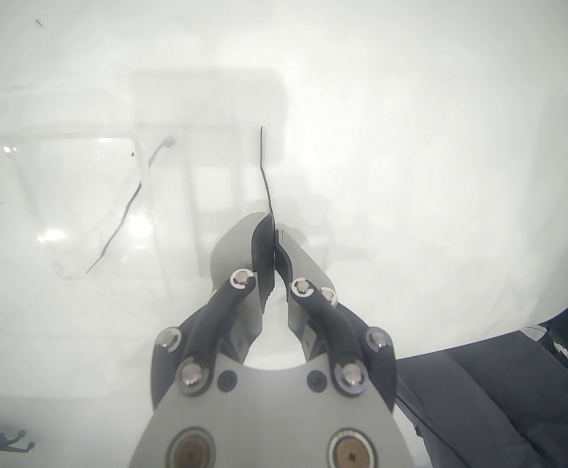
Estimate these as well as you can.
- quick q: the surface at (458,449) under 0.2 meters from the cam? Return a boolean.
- False
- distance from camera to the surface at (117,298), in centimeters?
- That's 14.7 centimeters.
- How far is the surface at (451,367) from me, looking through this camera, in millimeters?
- It's roughly 471 millimeters from the lens.
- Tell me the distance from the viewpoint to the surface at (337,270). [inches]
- About 6.2 inches.
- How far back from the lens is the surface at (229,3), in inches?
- Roughly 3.5 inches from the viewpoint.
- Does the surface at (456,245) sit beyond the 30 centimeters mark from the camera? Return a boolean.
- False
